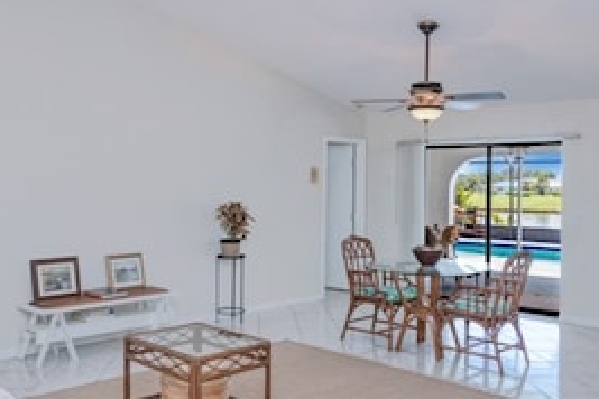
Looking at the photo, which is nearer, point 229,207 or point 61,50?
point 61,50

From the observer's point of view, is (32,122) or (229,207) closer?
(32,122)

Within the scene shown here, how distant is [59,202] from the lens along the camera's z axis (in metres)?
5.72

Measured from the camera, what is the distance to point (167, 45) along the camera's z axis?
665 cm

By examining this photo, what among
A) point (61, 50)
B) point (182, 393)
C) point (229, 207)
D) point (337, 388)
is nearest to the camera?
point (182, 393)

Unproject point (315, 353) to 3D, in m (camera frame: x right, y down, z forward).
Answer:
(0.12, 1.27, 5.88)

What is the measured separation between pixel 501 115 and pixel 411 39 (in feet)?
7.03

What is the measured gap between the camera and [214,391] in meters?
3.65

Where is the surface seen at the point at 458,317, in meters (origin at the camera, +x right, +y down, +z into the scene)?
(1.23, 0.95, 5.79)

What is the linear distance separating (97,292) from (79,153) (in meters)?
1.16

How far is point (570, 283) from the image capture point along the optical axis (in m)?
7.51

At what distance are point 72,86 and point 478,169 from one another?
221 inches

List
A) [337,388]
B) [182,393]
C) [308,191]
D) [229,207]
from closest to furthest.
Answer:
[182,393] → [337,388] → [229,207] → [308,191]

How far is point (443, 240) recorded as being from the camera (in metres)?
6.95

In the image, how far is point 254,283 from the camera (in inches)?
300

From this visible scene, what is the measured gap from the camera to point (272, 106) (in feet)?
25.6

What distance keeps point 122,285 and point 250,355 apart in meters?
2.75

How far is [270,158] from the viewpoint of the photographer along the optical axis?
25.5 ft

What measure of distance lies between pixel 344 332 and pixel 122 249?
83.2 inches

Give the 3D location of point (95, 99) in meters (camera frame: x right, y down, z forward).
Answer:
(-1.72, -0.83, 6.00)

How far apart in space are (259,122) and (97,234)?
2.35 metres

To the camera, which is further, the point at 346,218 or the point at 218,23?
the point at 346,218

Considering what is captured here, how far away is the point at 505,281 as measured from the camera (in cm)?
563
